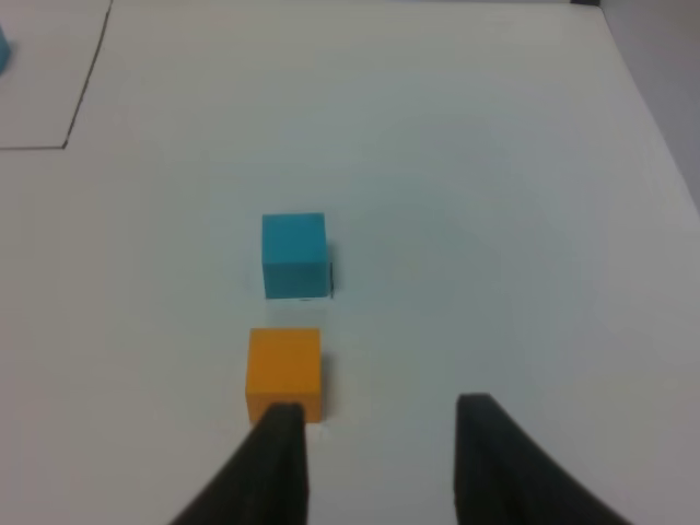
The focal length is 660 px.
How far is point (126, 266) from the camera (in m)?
0.44
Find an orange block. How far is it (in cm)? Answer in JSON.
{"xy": [282, 354], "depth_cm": 36.1}
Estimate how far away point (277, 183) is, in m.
0.50
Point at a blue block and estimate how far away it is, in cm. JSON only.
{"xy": [295, 248], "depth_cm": 40.5}
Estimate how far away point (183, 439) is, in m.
0.37
